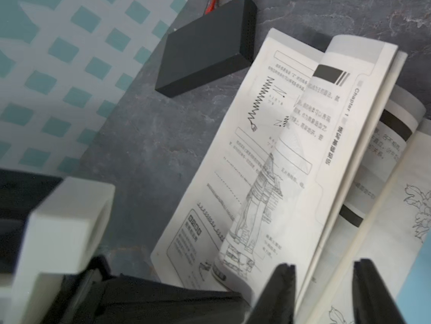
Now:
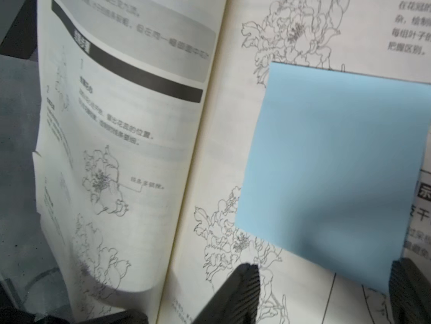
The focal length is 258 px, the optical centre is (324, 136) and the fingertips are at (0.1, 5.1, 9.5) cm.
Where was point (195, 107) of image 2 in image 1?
[354, 229]
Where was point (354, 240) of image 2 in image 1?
out of view
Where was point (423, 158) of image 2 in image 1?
out of view
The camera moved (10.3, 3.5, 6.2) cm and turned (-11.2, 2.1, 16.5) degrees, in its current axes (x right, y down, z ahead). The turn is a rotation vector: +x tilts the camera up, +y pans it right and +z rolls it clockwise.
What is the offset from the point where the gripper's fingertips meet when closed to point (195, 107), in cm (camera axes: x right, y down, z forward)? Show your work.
In image 1: (354, 229)
Lens distortion: small
Without the rotation = (354, 229) rotated by (11.2, -2.1, -16.5) degrees = (360, 165)
Disparity in x = 360 - 195 = 165 px
Pixels from centre = 360 - 324 = 36 px
Depth = (focal length * move right - pixels from centre * move ahead) / disparity = (258 * 10.3 - 36 * 6.2) / 165 = (2657.4 - 223.2) / 165 = 2434.2 / 165 = 14.8 cm
Right of the camera = (x - centre x) * depth / focal length = (195 - 324) * 14.8 / 258 = -7.4 cm
Down from the camera = (y - centre y) * depth / focal length = (107 - 136) * 14.8 / 258 = -1.7 cm
From the fingertips = (right, down, depth) - fingertips = (-7.4, -1.7, 14.8) - (0.1, 5.1, 9.5) = (-7.5, -6.8, 5.3) cm
If I closed now, would that point be between the fingertips? no
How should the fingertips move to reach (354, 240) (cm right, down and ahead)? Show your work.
In image 1: out of view, so can't triangulate
Depth ~ 10.6 cm
Right of the camera ~ 1.2 cm
Down from the camera ~ 4.0 cm
From the fingertips = (right, down, depth) - fingertips = (1.2, 4.0, 10.6) - (0.1, 5.1, 9.5) = (1.1, -1.1, 1.1) cm
If I closed now, would that point be between the fingertips? maybe
